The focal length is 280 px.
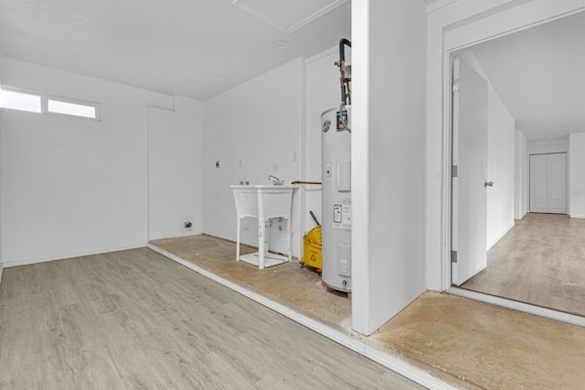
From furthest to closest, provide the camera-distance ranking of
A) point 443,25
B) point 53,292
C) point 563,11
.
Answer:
1. point 53,292
2. point 443,25
3. point 563,11

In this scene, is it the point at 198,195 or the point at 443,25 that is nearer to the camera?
the point at 443,25

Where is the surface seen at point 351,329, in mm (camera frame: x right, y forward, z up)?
(366, 1702, -832)

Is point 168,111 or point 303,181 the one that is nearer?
point 303,181

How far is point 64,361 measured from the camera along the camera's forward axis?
160 cm

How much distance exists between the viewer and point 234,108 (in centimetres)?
430

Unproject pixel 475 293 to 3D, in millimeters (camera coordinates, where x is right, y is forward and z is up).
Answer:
(1477, 2205, -795)

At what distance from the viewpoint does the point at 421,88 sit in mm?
2208

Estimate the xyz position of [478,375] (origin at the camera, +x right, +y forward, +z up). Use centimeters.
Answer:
(87, 128, -84)

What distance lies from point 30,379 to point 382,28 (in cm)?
277

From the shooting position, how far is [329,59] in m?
3.04

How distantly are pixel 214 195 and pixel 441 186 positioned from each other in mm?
3566

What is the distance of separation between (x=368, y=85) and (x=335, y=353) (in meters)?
1.59

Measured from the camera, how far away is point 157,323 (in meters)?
2.02

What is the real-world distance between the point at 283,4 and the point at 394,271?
90.7 inches

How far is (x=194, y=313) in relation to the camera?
2168 millimetres

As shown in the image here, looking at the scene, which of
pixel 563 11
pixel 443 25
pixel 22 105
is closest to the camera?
pixel 563 11

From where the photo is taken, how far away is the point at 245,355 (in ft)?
5.33

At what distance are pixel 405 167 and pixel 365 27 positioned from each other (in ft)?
3.18

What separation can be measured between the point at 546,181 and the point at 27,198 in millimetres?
13100

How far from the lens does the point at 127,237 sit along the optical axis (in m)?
4.24

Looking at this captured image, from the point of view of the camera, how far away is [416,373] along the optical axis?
1.40 meters

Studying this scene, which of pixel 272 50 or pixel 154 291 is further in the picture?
pixel 272 50
